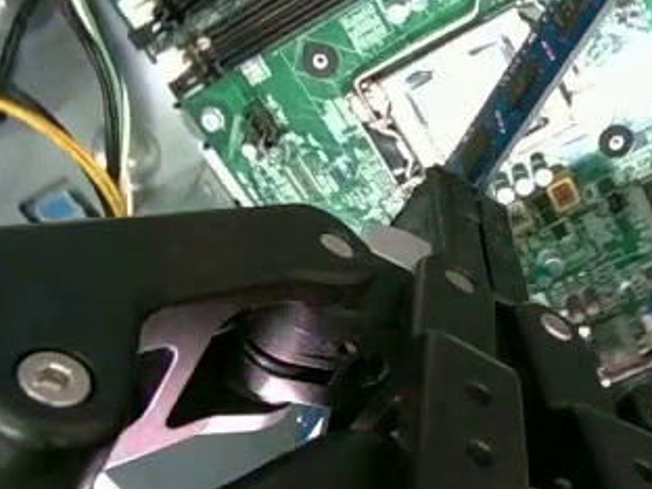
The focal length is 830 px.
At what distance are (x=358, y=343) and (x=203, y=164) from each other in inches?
8.26

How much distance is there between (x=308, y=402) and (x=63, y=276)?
0.04 meters

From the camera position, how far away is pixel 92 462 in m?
0.07

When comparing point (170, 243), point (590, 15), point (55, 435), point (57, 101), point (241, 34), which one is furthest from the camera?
point (57, 101)

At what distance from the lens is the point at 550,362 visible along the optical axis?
4.46 inches

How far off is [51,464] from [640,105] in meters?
0.25

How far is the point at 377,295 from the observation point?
0.12 meters

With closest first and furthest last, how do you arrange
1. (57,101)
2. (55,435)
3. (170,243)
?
(55,435) → (170,243) → (57,101)

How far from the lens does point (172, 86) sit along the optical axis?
28.6cm

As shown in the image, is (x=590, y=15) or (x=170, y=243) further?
(x=590, y=15)

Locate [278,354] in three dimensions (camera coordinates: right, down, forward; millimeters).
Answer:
(-6, 15, 112)

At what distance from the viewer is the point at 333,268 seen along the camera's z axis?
110 mm

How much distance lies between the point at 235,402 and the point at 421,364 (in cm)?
2.9

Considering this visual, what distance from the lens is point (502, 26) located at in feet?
0.87

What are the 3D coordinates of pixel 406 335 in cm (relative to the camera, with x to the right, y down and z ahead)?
(1.0, 1.2, 10.5)

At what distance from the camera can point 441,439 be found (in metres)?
0.08

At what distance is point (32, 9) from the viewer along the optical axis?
29.1cm

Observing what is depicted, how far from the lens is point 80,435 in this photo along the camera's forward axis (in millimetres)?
70

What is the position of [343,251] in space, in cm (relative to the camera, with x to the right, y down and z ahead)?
(0.3, 0.1, 11.5)

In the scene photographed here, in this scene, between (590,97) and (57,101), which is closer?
(590,97)

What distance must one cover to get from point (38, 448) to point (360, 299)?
5.4cm

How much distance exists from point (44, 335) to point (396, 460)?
3.6 centimetres
